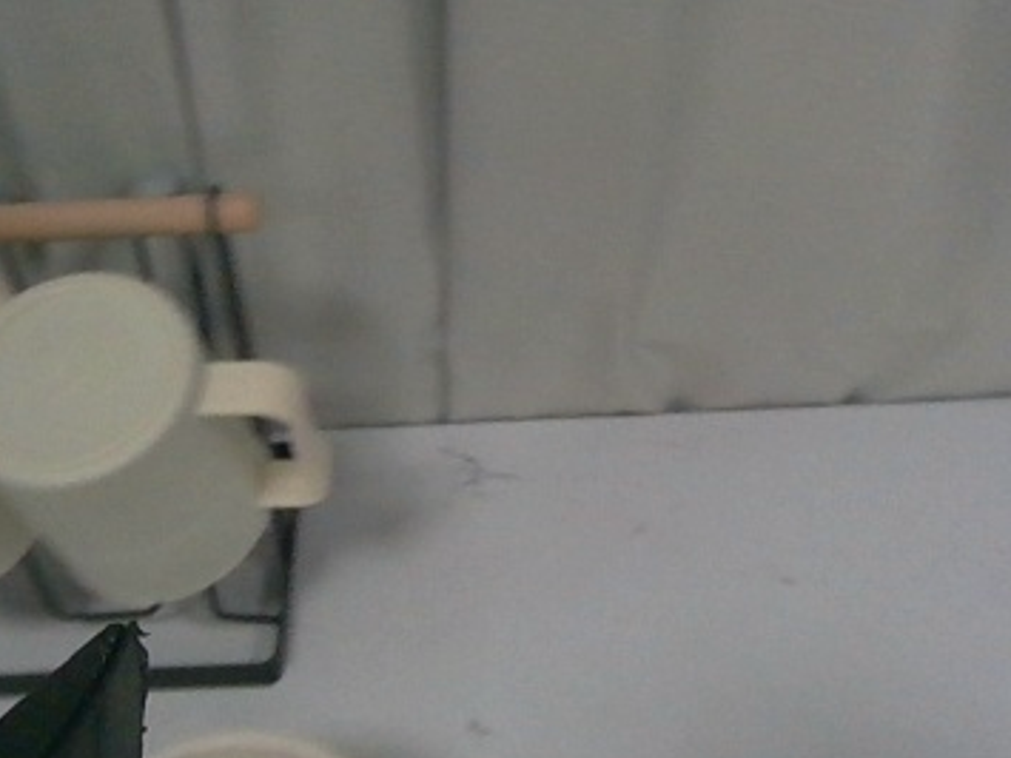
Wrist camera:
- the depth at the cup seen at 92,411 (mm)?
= 330
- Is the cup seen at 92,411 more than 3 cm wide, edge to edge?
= yes
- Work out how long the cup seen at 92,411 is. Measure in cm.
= 11.5
